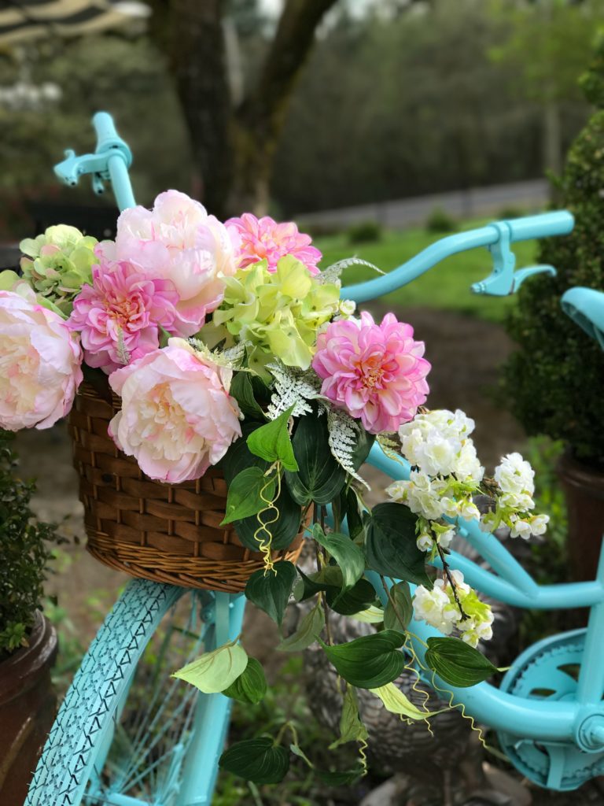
To grasp the brake lever located at (506, 267), the gripper must open about 9 centimetres.
The width of the handlebar grip located at (541, 226) is 3 centimetres.
Looking at the wicker basket located at (154, 512) and the handlebar grip located at (541, 226), the camera sits closer to the wicker basket.
Measured from the camera, the brake lever located at (506, 267) is 182 centimetres away.
